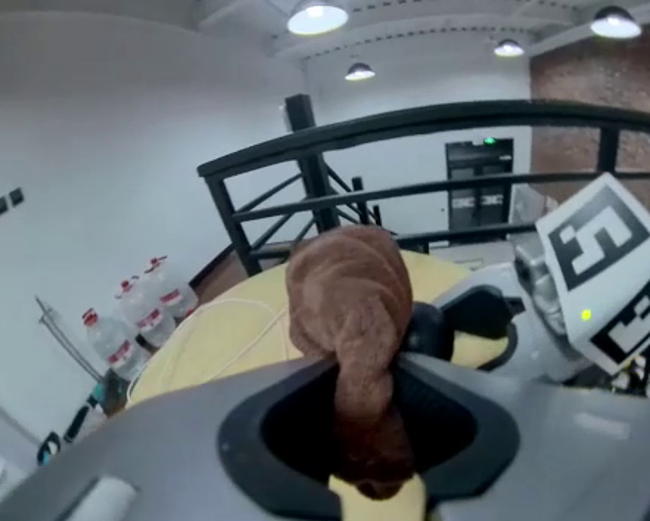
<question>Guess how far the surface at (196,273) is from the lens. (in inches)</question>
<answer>77.6 inches</answer>
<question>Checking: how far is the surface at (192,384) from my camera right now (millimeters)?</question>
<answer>276 millimeters</answer>
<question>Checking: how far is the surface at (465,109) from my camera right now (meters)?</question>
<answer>0.414 meters</answer>
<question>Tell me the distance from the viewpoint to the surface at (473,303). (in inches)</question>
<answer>6.8 inches</answer>
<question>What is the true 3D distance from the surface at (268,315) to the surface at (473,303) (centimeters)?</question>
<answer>29.9 centimeters</answer>
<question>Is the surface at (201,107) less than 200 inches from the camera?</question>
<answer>yes</answer>
